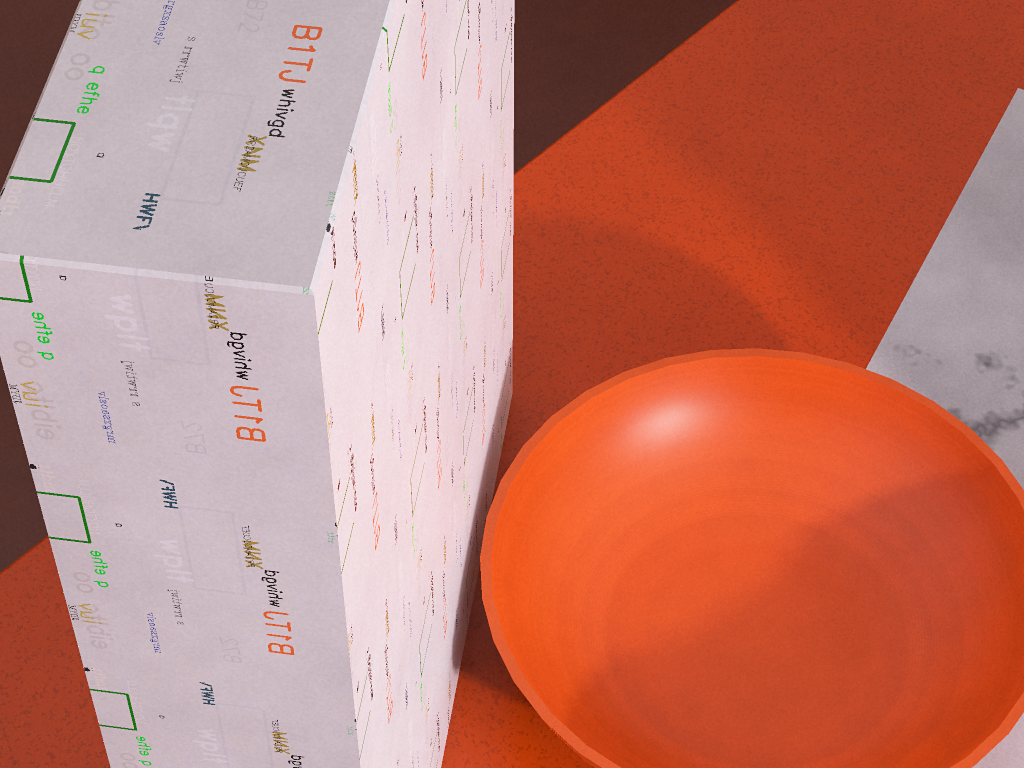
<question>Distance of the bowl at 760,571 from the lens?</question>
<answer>Approximately 0.650 metres.</answer>
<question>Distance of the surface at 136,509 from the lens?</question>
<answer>Approximately 0.395 metres.</answer>
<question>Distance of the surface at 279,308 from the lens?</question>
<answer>Approximately 0.347 metres.</answer>
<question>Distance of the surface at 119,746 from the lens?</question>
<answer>Approximately 0.462 metres.</answer>
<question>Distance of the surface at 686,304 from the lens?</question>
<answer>Approximately 0.723 metres.</answer>
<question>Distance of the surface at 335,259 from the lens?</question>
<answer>Approximately 0.358 metres.</answer>
